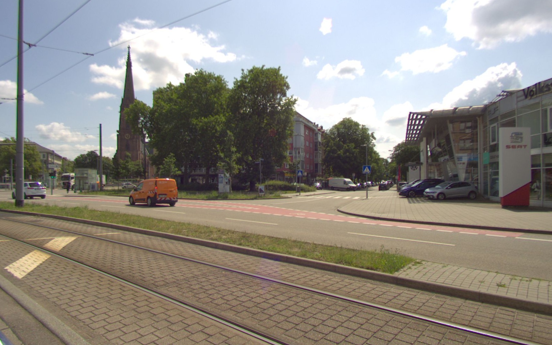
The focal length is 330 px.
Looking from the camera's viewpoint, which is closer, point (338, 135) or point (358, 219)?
point (358, 219)

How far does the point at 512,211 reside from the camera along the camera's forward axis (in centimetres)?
1767

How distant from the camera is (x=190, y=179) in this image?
253ft

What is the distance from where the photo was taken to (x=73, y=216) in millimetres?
12916

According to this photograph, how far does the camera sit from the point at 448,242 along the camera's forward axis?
8988 mm

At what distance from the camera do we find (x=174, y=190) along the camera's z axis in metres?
20.3

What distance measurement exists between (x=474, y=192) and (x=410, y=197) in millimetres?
4958

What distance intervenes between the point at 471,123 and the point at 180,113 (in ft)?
123

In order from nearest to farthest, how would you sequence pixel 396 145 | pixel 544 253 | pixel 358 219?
1. pixel 544 253
2. pixel 358 219
3. pixel 396 145

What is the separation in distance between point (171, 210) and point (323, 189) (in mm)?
53674

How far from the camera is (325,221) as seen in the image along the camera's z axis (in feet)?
47.2

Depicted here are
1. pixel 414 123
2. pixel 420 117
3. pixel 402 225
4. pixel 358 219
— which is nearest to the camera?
pixel 402 225

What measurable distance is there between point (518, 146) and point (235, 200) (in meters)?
21.3

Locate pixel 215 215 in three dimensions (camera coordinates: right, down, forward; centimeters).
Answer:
(-303, 208, 1615)

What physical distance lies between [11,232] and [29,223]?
253 cm

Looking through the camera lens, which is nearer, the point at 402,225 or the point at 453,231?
the point at 453,231

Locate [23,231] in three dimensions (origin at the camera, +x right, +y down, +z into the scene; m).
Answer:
(-7.92, 1.80, 9.75)

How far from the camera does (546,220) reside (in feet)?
44.2

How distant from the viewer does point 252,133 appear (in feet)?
144

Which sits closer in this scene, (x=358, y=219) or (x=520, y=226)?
(x=520, y=226)

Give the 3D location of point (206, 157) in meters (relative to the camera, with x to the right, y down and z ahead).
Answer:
(-10.22, -2.20, 47.41)

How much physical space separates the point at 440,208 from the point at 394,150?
5949cm

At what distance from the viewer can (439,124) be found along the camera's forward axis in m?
32.6
